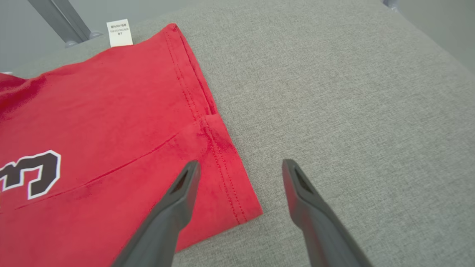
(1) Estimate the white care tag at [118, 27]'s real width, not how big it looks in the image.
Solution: 2.5 cm.
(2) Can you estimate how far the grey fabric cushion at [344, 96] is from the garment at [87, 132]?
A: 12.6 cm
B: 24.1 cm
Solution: B
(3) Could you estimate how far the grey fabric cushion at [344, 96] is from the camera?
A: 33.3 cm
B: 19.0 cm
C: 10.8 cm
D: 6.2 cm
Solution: B
